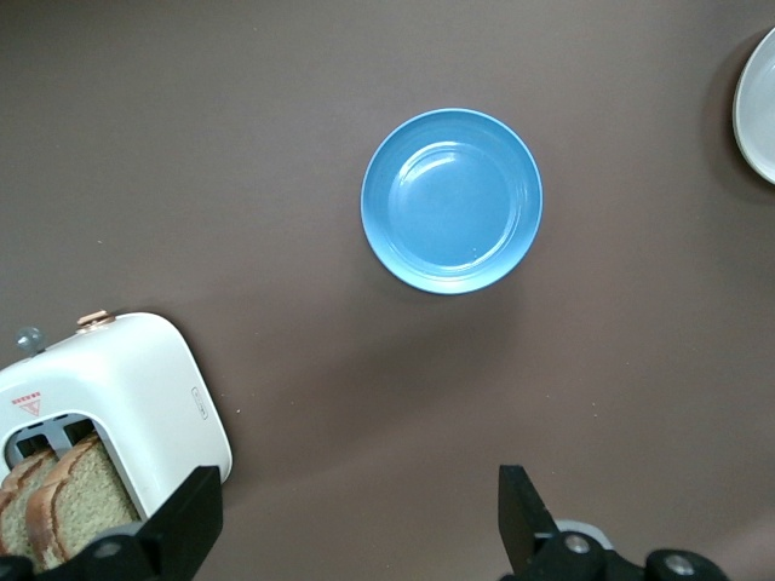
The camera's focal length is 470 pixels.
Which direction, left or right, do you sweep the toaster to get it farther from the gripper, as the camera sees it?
left
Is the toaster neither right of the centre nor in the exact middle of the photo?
yes
